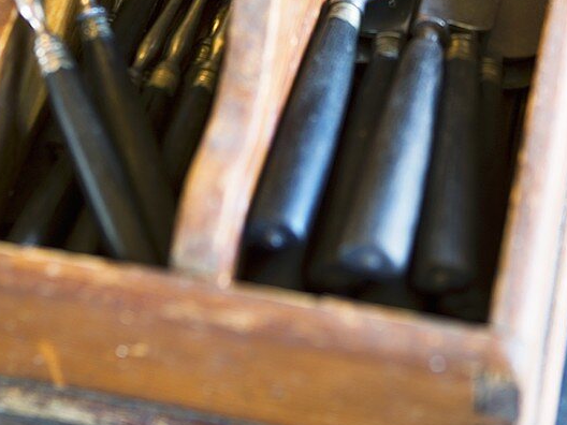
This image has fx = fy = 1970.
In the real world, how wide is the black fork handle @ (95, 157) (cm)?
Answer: ~1.5 cm
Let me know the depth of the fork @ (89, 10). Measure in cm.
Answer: ~69.8 cm
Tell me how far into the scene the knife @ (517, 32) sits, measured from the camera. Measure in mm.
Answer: ~714 mm
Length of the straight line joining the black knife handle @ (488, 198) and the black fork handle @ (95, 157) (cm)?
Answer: ~13.5 cm
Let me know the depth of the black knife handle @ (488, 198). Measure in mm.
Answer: ~672 mm
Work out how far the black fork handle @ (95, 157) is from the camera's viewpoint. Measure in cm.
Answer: ~65.1 cm
